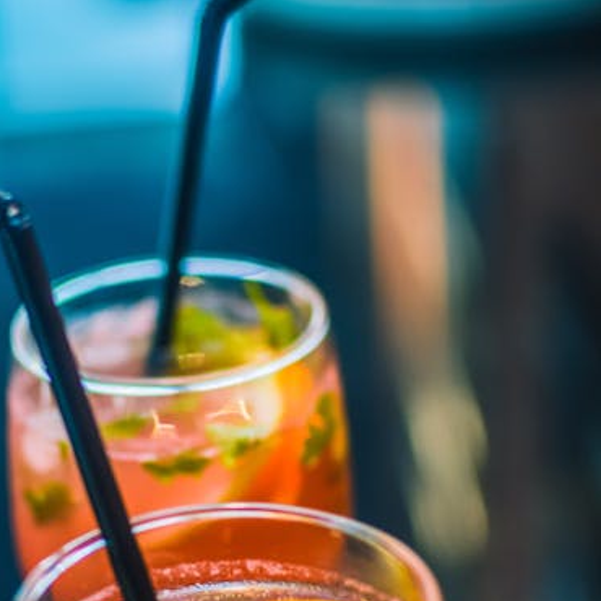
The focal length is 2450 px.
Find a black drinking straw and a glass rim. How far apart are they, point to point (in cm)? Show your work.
Black drinking straw: at (56, 367), depth ~ 44.6 cm
Glass rim: at (213, 514), depth ~ 46.8 cm
Gap across the image ~ 4.0 cm
Depth gap = 46.8 - 44.6 = 2.2 cm
Total distance = sqrt(gap across the image**2 + depth gap**2) = sqrt(4.0**2 + 2.2**2) = 4.6 cm
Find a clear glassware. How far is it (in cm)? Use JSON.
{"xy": [184, 413], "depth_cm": 52.7}
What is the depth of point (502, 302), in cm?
77.0
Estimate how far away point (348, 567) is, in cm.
46.0
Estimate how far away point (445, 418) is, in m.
0.697
